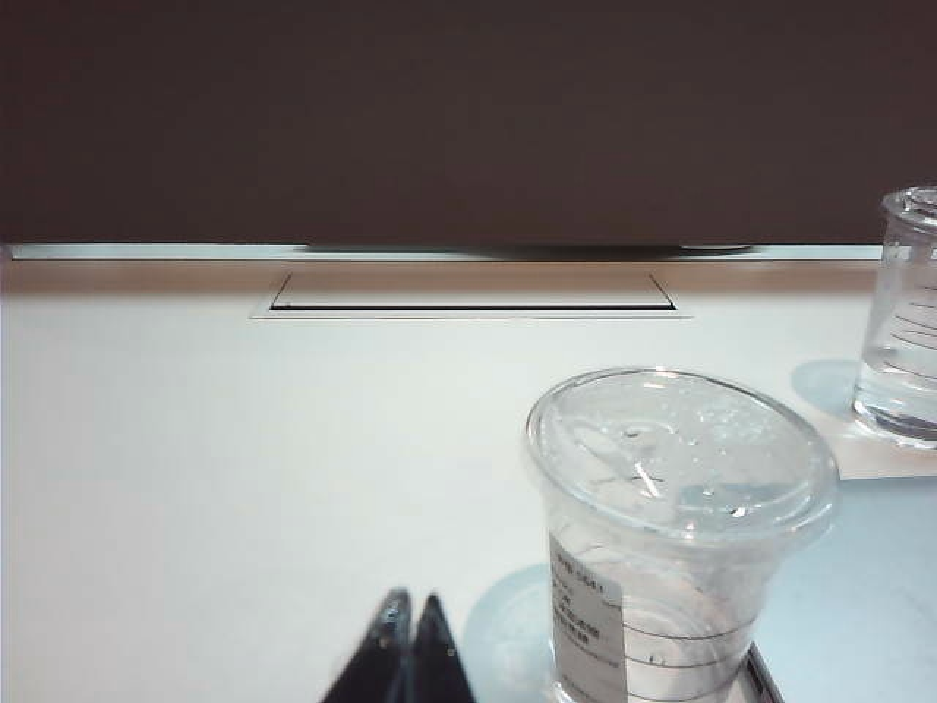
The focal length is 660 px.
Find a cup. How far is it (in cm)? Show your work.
Position in the image: (896, 387)
Endpoints: (895, 192), (895, 440)
Apparent size = 440 - 192 = 248 px
Physical size ~ 16.0 cm
Depth = focal length * physical size / apparent size = 660 * 16.0 / 248 = 42.6 cm
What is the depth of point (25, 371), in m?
0.505
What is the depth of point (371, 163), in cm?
67.3
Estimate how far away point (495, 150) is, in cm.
67.1
